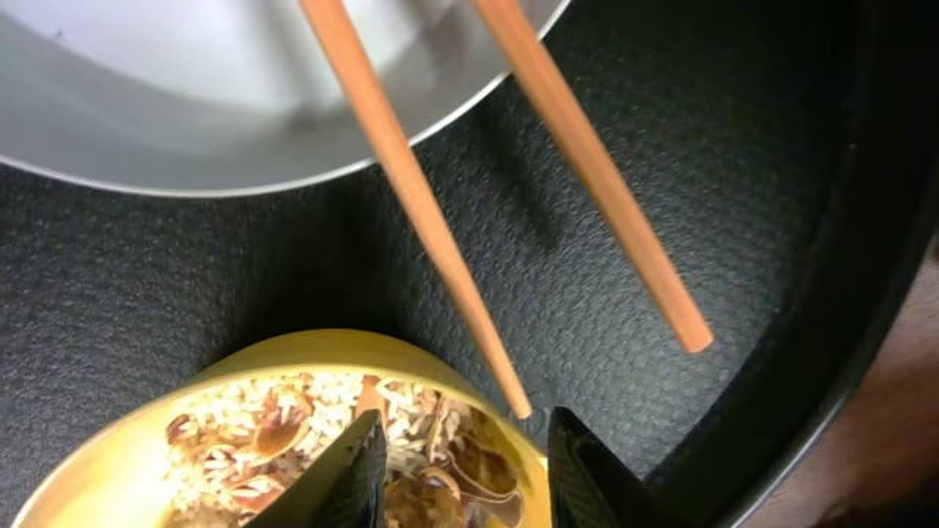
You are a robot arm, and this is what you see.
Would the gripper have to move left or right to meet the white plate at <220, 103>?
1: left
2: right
1
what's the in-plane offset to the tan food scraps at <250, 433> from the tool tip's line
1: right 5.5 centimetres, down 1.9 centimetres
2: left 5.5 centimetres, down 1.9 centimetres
2
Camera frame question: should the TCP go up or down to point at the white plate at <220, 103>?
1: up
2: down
1
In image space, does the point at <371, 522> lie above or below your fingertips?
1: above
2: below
2
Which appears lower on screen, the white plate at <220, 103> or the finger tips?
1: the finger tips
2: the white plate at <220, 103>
1
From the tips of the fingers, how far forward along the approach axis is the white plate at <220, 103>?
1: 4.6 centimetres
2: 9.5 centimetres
1
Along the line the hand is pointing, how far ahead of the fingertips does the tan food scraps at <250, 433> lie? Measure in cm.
1.8 centimetres
